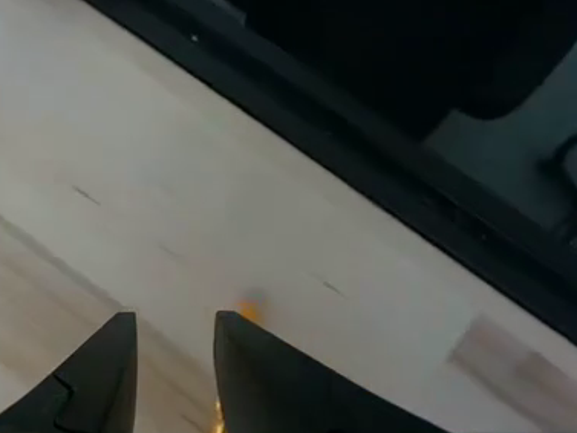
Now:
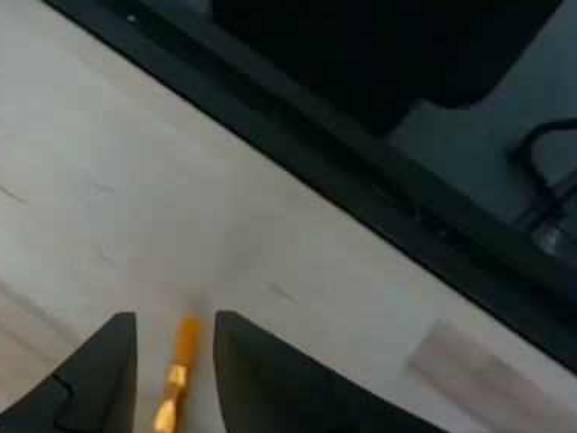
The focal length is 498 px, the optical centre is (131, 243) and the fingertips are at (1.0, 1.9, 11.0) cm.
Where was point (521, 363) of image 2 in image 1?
[560, 360]
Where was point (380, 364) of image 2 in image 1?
[422, 356]
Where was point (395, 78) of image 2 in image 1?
[432, 91]
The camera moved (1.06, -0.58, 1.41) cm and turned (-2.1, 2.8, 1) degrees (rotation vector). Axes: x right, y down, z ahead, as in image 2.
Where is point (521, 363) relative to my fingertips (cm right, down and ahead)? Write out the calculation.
In image 1: (560, 360)
Lens distortion: small
Without the rotation = (560, 360) rotated by (2.1, -2.8, -1) degrees = (518, 330)
Shift in y = 330 - 363 = -33 px
Pixels from centre = 330 - 243 = 87 px
Depth = (focal length × move down - pixels from centre × move ahead) / shift = (498 × (-0.58) - 87 × 1.41) / (-33) = (-288.84 - 122.67) / (-33) = -411.51 / (-33) = 12.5 cm
Right of the camera = (x - centre x) × depth / focal length = (521 - 131) × 12.5 / 498 = 9.8 cm
Down from the camera = (y - centre y) × depth / focal length = (363 - 243) × 12.5 / 498 = 3.0 cm
Offset = (right, down, depth) - fingertips = (9.8, 3.0, 12.5) - (1.0, 1.9, 11.0) = (8.8, 1.1, 1.5) cm
Between the fingers? no
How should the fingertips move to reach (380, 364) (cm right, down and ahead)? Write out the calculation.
In image 1: (422, 356)
Lens distortion: small
Without the rotation = (422, 356) rotated by (2.1, -2.8, -1) degrees = (390, 330)
Shift in y = 330 - 364 = -34 px
Pixels from centre = 330 - 243 = 87 px
Depth = (focal length × move down - pixels from centre × move ahead) / shift = (498 × (-0.58) - 87 × 1.41) / (-34) = (-288.84 - 122.67) / (-34) = -411.51 / (-34) = 12.1 cm
Right of the camera = (x - centre x) × depth / focal length = (380 - 131) × 12.1 / 498 = 6.0 cm
Down from the camera = (y - centre y) × depth / focal length = (364 - 243) × 12.1 / 498 = 2.9 cm
Offset = (right, down, depth) - fingertips = (6.0, 2.9, 12.1) - (1.0, 1.9, 11.0) = (5.0, 1.0, 1.1) cm
Between the fingers? no
